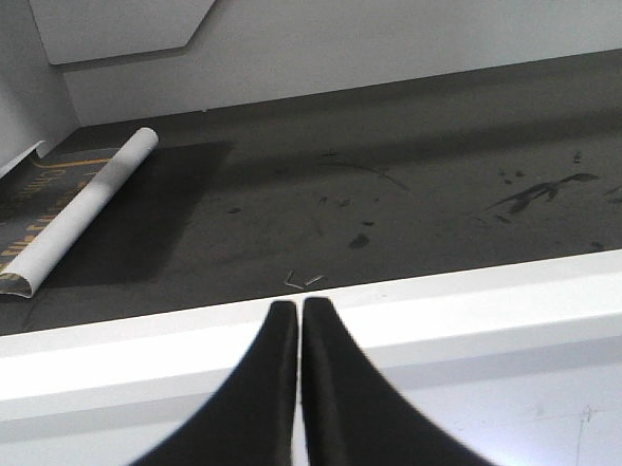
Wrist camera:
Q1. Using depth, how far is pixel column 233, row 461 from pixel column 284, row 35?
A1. Roughly 1010 millimeters in a straight line.

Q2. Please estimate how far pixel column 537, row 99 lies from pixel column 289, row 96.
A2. Somewhere around 470 millimeters.

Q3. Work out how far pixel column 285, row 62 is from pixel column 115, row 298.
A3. Just about 697 millimeters.

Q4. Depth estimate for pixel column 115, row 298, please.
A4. The camera is 448 millimeters from pixel column 115, row 298.

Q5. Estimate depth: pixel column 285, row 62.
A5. Depth: 1011 millimeters.

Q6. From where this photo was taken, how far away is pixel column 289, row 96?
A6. Roughly 1049 millimeters from the viewpoint.

